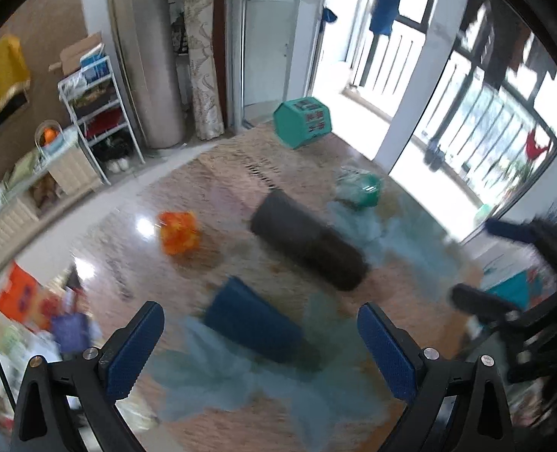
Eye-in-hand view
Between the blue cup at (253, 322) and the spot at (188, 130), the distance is 176.2cm.
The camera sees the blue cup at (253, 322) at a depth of 24.8cm.
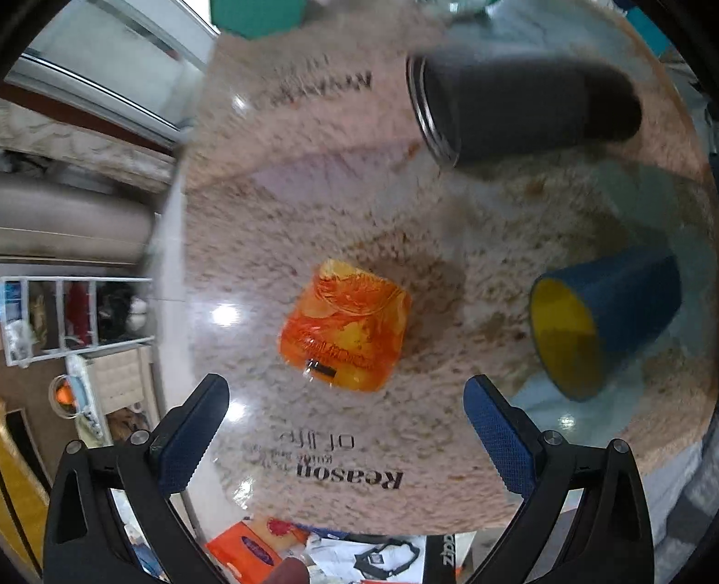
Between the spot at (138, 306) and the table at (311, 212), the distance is 141.8cm.
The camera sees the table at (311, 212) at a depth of 19.3cm.
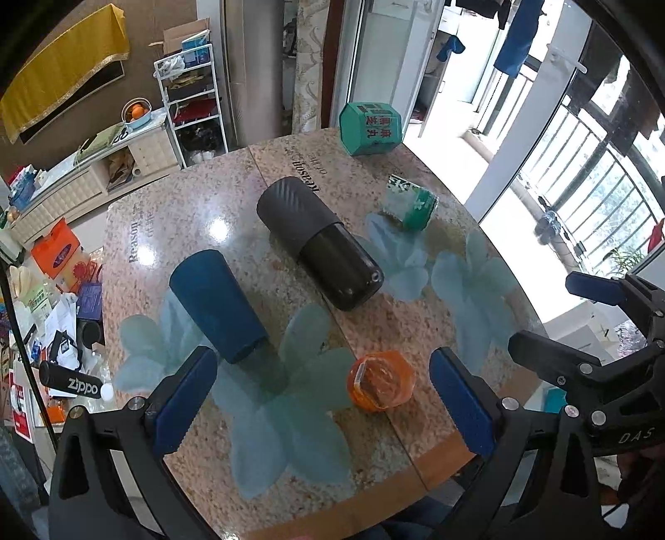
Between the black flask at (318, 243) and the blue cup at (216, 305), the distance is 12.7cm.
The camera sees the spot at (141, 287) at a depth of 30.3cm.
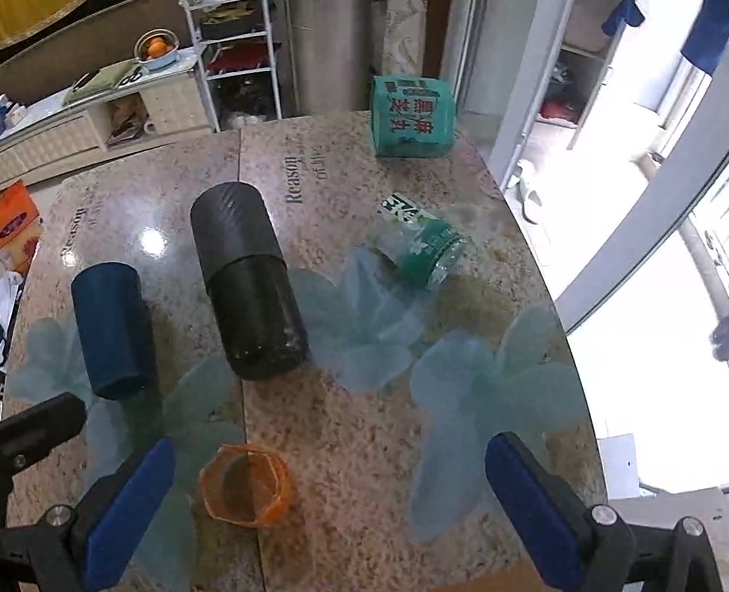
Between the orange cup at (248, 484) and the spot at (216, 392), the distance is 8.8cm.
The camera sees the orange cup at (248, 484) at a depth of 26.9cm.
